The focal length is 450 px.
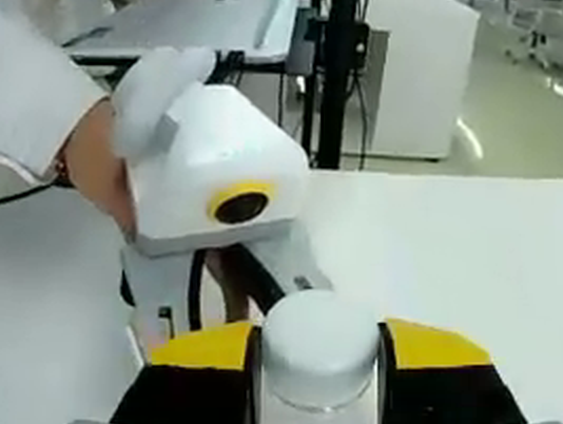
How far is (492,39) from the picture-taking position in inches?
156.93

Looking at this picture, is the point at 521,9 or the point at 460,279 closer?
the point at 460,279

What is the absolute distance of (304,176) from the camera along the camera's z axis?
178 millimetres

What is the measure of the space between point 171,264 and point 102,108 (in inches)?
4.54

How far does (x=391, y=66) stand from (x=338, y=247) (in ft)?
5.194

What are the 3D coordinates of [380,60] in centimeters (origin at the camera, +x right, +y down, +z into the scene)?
(42.5, -64.3, 179.1)

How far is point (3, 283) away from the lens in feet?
1.087

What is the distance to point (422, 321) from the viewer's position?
341mm

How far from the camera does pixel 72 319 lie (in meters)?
0.317

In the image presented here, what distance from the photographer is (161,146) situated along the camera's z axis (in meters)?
0.171

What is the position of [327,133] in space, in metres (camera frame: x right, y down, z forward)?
(0.067, -0.112, 0.631)

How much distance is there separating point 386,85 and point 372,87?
0.067 metres

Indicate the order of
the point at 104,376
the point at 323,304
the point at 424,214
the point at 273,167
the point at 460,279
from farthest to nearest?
the point at 424,214 → the point at 460,279 → the point at 104,376 → the point at 273,167 → the point at 323,304

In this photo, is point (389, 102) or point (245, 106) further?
point (389, 102)

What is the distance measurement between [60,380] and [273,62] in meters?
0.341

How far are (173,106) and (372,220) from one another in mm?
314

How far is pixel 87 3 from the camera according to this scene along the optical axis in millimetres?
755

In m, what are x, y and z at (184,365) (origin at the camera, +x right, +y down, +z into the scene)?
(-0.022, 0.035, 0.094)

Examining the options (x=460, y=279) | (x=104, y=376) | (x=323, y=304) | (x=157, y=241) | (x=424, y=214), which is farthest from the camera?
(x=424, y=214)

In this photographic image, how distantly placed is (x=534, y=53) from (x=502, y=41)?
0.372 meters

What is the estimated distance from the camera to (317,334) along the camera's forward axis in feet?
0.373

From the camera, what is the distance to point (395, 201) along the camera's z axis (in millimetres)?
478
